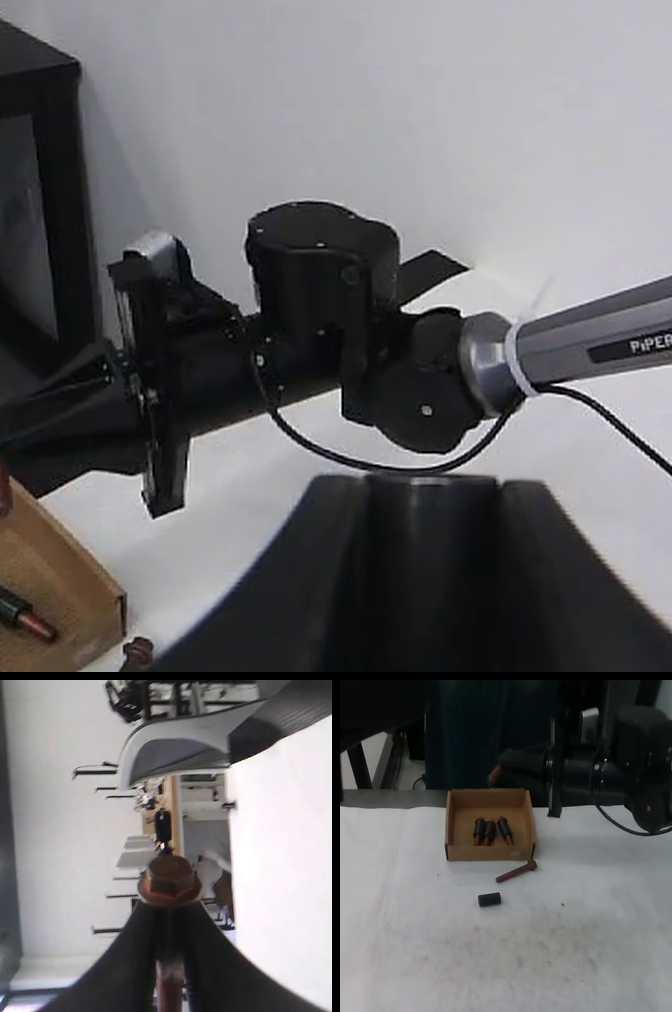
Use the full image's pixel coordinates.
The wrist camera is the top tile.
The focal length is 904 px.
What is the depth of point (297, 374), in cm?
49.6
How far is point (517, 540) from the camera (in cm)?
9.9
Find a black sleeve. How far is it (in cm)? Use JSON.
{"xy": [421, 639], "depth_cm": 10.4}
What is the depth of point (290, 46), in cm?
108.2
